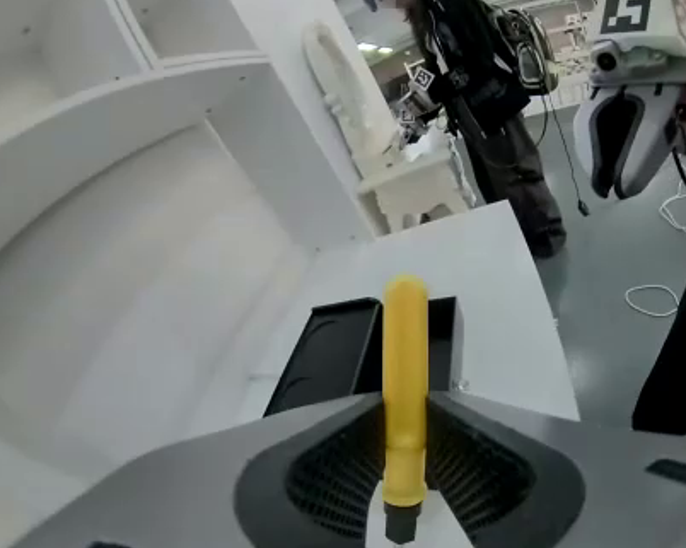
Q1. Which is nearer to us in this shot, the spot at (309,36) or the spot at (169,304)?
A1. The spot at (169,304).

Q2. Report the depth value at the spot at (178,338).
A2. 45 centimeters.

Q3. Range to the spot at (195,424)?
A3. 43 centimeters.

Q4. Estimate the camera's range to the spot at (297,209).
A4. 71 centimeters.

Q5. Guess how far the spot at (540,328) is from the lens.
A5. 28 centimeters.

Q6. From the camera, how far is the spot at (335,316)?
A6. 43 centimeters.

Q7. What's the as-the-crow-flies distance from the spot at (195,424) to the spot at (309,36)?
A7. 157 centimeters.

